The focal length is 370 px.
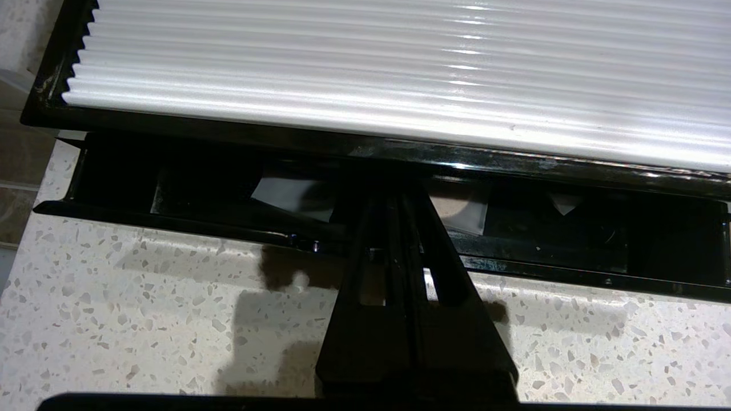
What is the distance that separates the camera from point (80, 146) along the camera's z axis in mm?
125

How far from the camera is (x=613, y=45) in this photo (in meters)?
0.10

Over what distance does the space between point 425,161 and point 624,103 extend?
0.185ft

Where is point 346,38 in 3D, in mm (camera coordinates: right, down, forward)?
(-5, -50, 109)

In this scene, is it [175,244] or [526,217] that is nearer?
[526,217]

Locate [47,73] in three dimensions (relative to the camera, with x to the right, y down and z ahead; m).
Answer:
(-0.096, -0.041, 0.112)

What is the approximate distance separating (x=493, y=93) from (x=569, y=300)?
0.327 ft

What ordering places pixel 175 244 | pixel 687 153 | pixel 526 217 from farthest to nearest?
pixel 175 244 → pixel 526 217 → pixel 687 153

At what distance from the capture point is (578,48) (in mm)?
104

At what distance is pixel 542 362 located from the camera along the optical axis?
0.15 meters

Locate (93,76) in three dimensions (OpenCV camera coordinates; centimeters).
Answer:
(-8.3, -4.1, 11.3)

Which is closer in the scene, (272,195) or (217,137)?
(217,137)

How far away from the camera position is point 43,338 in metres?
0.16

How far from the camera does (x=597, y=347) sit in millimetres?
149

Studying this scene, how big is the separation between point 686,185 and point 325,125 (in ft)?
0.31

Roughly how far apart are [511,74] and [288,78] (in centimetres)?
6.3

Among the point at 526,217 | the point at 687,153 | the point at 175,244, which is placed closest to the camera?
the point at 687,153

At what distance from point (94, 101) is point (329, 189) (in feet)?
0.26

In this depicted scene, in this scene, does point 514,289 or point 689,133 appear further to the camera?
point 514,289

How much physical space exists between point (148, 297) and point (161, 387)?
0.125 ft

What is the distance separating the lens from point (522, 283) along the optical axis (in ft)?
0.51

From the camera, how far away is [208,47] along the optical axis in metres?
0.11

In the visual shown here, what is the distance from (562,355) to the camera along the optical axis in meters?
0.15
